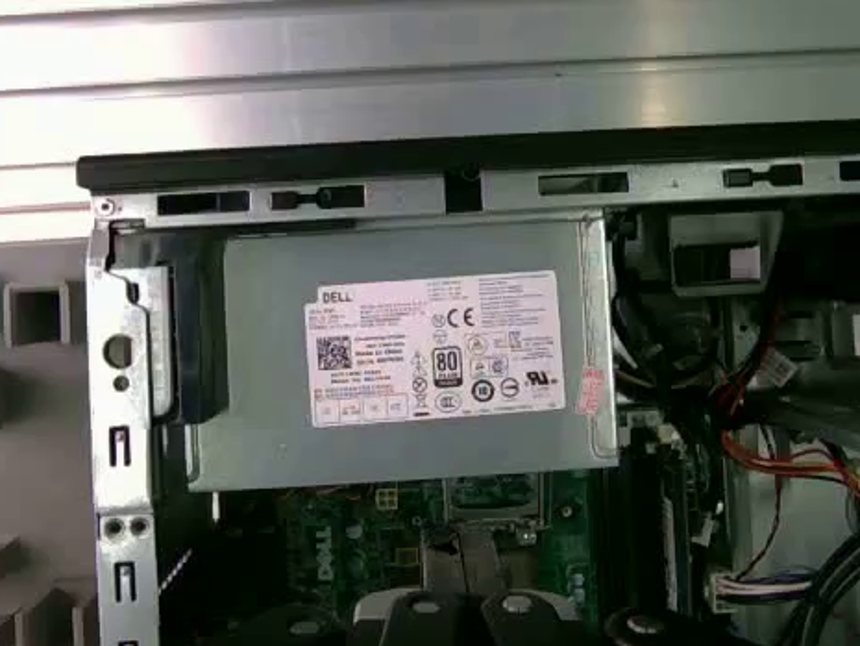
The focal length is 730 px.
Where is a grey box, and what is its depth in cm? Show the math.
Location: (261, 445)
Opposite edges: (228, 361), (609, 337)
Apparent size = √((609 − 228)² + (361 − 337)²) = 382 px
Real size ≈ 11.6 cm
Depth = focal length × real size ÷ apparent size = 730 × 11.6 ÷ 382 = 22.2 cm
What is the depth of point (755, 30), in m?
0.392
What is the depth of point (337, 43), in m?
0.387
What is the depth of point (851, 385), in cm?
36.7
